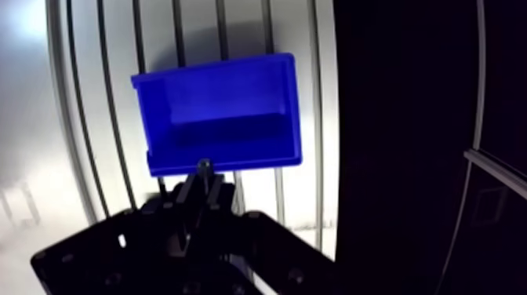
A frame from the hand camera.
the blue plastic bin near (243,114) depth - 13.3 in
